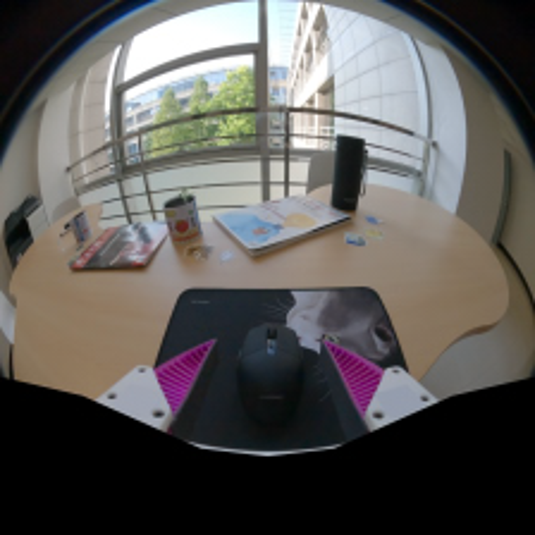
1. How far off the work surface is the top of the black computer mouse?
Its top is 4.3 cm up.
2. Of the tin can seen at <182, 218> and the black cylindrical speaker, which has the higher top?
It's the black cylindrical speaker.
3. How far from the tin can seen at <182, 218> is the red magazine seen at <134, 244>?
~14.8 cm
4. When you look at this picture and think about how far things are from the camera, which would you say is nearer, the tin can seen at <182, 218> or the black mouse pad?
It looks like the black mouse pad is nearer.
